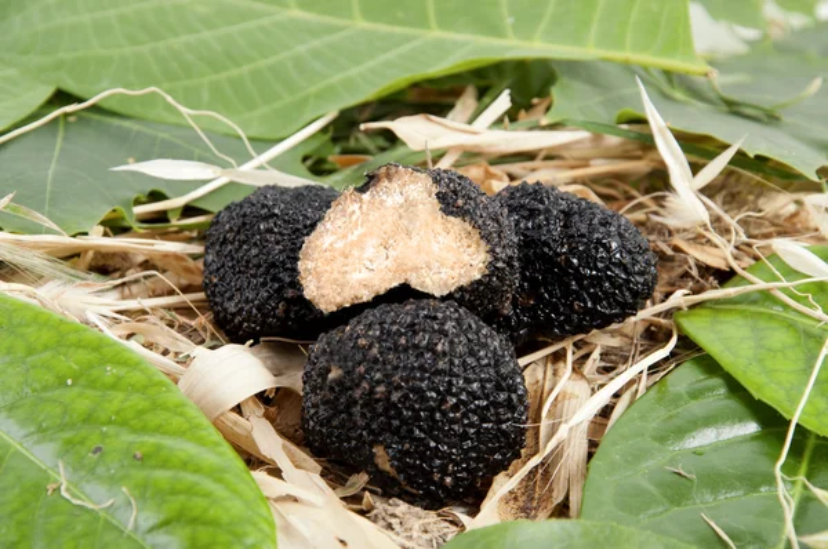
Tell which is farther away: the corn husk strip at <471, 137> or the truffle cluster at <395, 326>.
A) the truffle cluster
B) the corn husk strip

B

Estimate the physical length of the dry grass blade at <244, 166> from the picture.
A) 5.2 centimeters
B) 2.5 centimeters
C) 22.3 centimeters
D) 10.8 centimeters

A

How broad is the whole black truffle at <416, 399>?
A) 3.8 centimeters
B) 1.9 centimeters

A

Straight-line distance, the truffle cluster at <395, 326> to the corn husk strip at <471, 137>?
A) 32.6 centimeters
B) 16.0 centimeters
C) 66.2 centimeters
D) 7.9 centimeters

D

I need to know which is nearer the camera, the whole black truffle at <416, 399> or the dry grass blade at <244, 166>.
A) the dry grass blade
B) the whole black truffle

B

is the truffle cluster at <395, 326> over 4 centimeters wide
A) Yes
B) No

A

